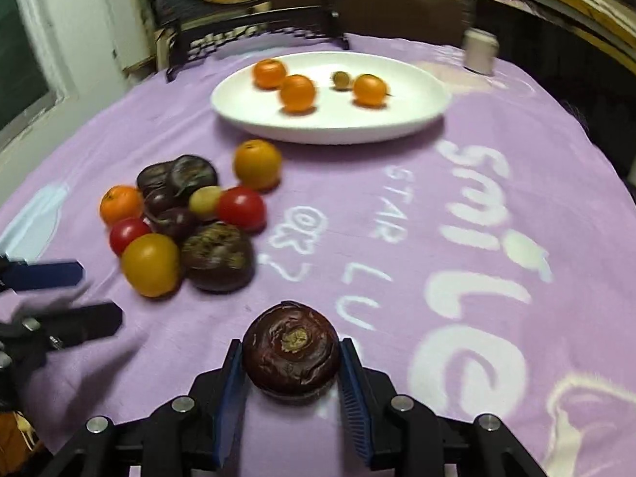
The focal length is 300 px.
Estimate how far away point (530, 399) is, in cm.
10.3
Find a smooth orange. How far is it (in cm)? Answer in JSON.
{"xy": [296, 92], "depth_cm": 24.5}
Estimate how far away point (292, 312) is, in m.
0.12
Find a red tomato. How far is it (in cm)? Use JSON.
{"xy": [239, 205], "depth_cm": 17.5}
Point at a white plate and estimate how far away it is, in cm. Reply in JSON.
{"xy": [420, 98], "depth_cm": 26.9}
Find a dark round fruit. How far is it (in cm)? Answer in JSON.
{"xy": [291, 353], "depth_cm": 11.0}
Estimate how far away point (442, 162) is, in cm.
21.6
